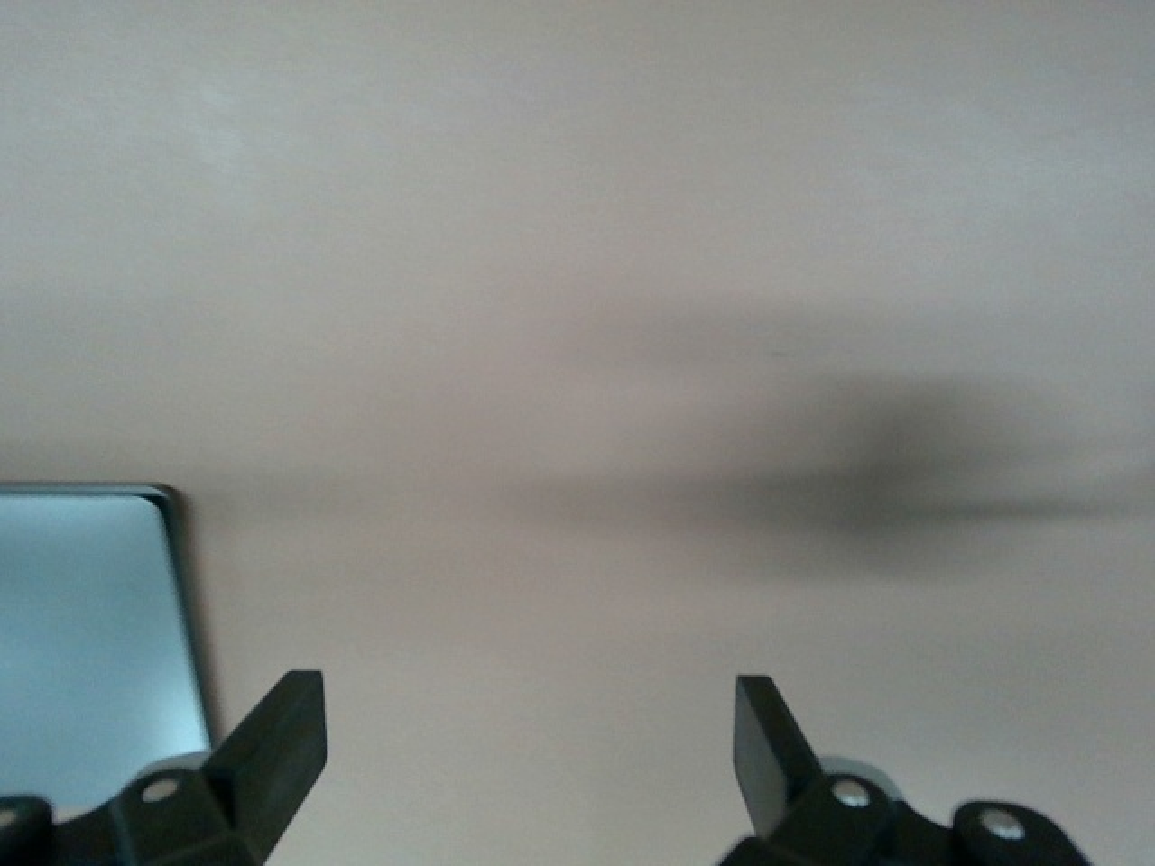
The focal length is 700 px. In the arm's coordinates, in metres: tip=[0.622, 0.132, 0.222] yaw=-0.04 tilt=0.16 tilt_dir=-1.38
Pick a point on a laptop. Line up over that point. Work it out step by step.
Laptop: pixel (82, 623)
Spot straight below the gripper: (542, 432)
Error right in the picture ≈ -0.265 m
Error up in the picture ≈ -0.106 m
Picture right, in the arm's axes = (cos(yaw), sin(yaw)) = (cos(-0.04), sin(-0.04)) = (0.999, -0.040)
Picture up, in the arm's axes = (-sin(yaw), cos(yaw)) = (0.040, 0.999)
Move = error right × picture right + error up × picture up = -0.265 × (0.999, -0.040) + (-0.106) × (0.040, 0.999) = (-0.269, -0.095) m
Target = tip + move = (0.622, 0.132) + (-0.269, -0.095) = (0.353, 0.037) m
Length of the move = √((-0.269)² + (-0.095)²) = 0.285 m
Lined up to begin with (within 0.02 m)? 0.285 ≥ 0.02, so no
